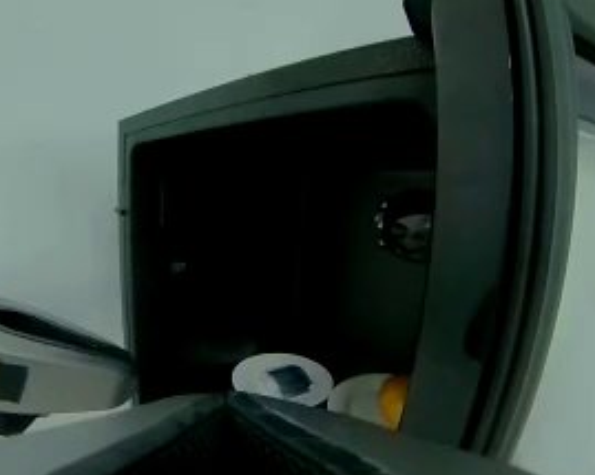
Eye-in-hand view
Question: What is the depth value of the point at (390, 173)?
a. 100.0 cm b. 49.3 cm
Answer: b

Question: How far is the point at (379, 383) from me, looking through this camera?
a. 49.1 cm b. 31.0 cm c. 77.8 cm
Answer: a

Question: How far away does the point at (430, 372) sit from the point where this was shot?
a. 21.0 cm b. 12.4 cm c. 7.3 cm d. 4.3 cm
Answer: b

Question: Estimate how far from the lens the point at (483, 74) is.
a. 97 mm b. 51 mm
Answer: a

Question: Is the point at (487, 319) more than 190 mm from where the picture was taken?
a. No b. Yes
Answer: a

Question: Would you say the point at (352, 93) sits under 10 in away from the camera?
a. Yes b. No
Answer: a

